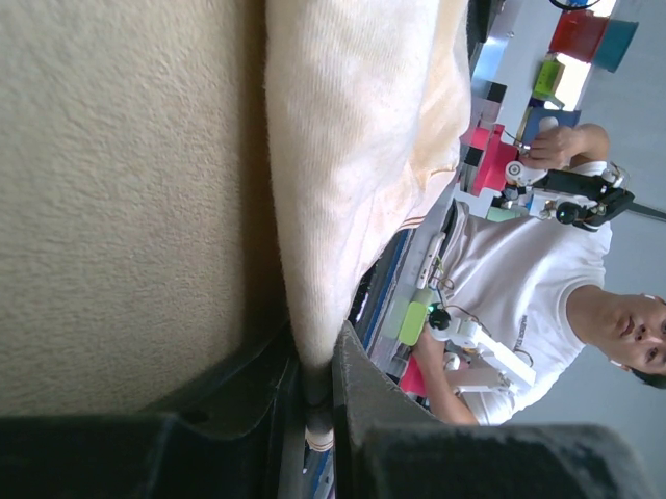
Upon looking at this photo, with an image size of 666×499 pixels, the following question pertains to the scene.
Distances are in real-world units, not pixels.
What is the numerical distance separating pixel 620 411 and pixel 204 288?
10.253 feet

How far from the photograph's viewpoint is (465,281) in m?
1.121

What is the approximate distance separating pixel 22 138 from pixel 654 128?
9.112 feet

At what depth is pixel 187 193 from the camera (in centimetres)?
7.2

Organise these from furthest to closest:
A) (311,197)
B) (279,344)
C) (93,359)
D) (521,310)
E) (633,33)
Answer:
(633,33) > (521,310) > (279,344) > (311,197) > (93,359)

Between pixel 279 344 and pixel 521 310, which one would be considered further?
pixel 521 310

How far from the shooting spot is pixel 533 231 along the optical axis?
1.105 meters

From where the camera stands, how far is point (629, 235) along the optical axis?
2367 mm

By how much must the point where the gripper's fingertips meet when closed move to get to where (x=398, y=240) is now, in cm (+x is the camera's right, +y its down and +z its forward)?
(4.9, -3.1, 16.3)

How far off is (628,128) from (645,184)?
0.312 meters

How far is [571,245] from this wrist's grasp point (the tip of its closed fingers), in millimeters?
1097

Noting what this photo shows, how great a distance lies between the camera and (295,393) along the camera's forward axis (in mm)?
85

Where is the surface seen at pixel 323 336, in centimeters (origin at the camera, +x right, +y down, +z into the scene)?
(-0.2, 2.0, 10.3)

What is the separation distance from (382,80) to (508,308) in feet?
3.580

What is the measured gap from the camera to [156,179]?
6.3cm

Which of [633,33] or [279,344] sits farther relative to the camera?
[633,33]

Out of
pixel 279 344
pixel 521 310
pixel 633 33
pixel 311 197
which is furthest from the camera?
pixel 633 33

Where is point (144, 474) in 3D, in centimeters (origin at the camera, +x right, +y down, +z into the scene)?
(-1.3, 1.5, 3.1)

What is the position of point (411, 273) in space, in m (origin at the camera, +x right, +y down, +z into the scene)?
(0.089, 0.028, 0.505)

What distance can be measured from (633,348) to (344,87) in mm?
1073

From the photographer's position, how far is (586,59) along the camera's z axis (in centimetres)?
202.3

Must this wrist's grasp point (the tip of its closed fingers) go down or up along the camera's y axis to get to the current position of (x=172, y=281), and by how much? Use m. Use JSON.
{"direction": "up", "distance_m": 0.020}

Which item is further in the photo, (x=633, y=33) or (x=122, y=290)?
(x=633, y=33)

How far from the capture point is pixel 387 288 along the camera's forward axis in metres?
0.341

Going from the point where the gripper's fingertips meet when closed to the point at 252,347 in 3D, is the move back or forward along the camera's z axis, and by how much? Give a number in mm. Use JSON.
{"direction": "back", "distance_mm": 27}

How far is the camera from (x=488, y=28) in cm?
33.9

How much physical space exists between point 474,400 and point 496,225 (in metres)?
0.439
